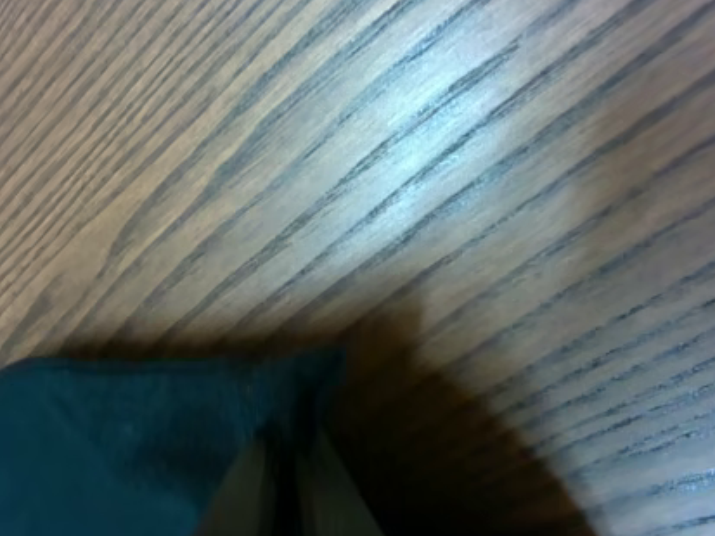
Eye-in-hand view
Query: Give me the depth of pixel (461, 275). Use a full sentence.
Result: Seen from the camera, pixel (461, 275) lies at a depth of 13.4 centimetres.
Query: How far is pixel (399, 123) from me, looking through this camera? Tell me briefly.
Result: The camera's distance to pixel (399, 123) comes out to 12.9 centimetres.
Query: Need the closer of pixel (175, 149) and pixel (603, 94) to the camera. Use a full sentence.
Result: Comparing pixel (175, 149) with pixel (603, 94), the nearer to the camera is pixel (603, 94).
